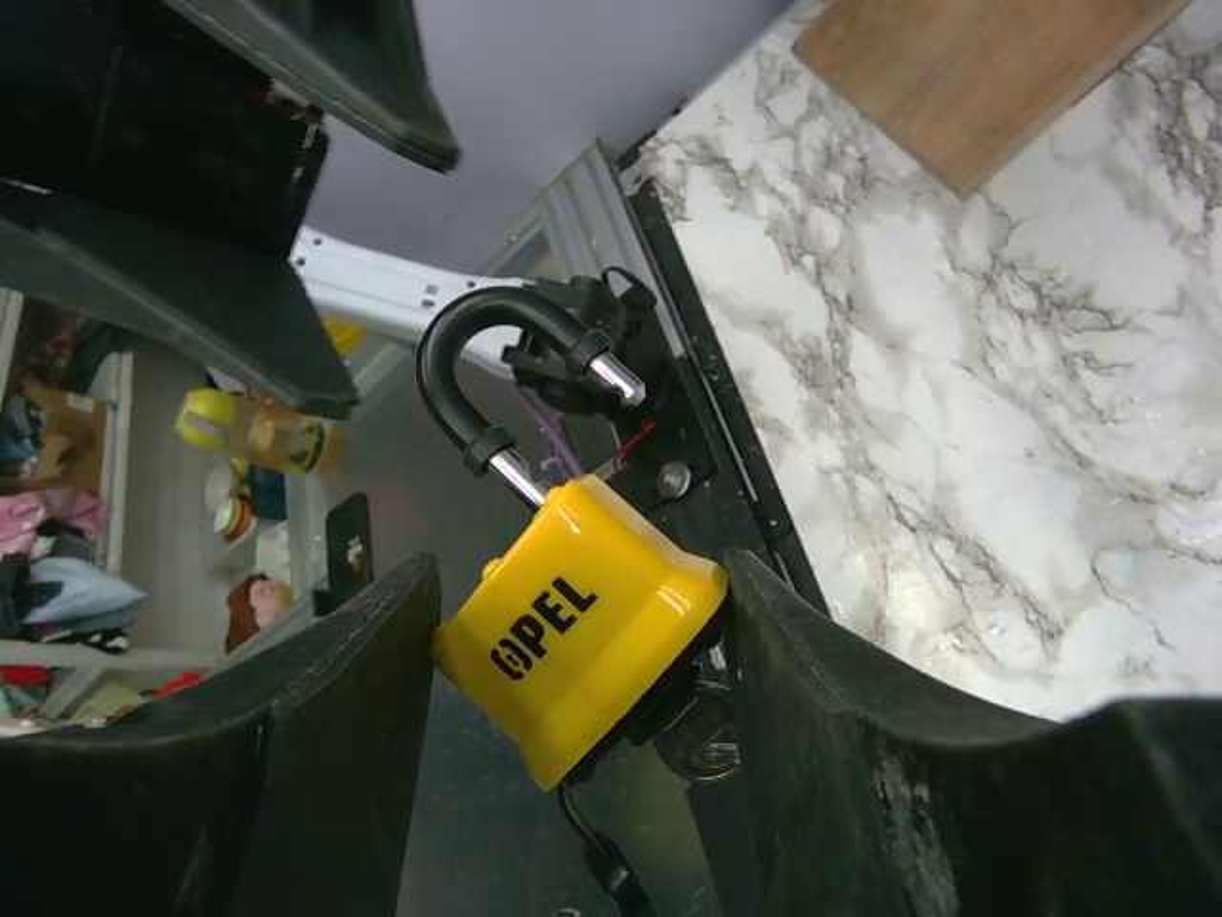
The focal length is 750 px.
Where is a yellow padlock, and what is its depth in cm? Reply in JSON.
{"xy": [579, 619], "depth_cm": 12.5}
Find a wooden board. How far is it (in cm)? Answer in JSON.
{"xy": [961, 77], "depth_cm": 50.7}
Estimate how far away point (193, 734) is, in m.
0.061
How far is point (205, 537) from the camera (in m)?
2.471
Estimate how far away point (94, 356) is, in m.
2.237
